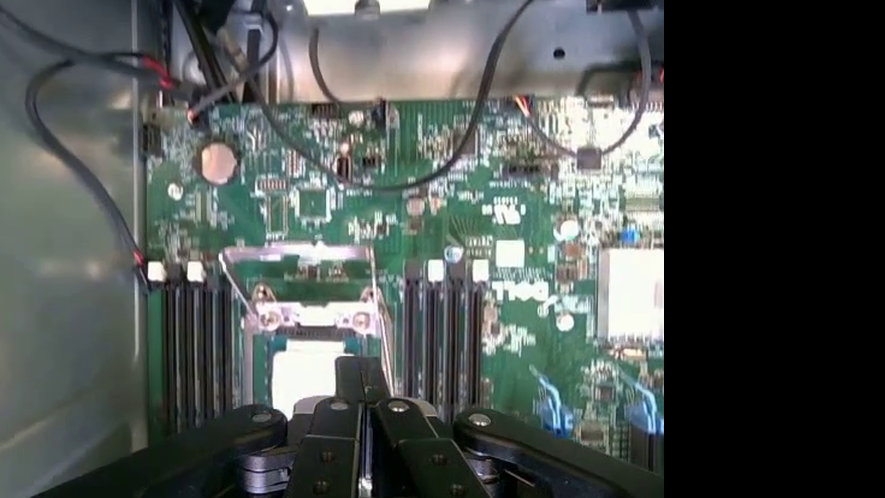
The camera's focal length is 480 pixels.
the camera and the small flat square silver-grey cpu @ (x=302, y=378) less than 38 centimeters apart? yep
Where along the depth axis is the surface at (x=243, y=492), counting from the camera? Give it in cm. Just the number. 9.9
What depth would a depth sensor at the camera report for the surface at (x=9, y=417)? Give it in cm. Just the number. 15.9
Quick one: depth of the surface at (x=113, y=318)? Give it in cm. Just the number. 22.3
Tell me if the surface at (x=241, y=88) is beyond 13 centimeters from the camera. yep
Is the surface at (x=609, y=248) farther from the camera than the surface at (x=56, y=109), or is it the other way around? surface at (x=609, y=248)
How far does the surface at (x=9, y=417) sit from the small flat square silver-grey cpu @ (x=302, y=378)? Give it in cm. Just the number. 12.3
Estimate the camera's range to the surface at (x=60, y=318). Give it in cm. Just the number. 18.6
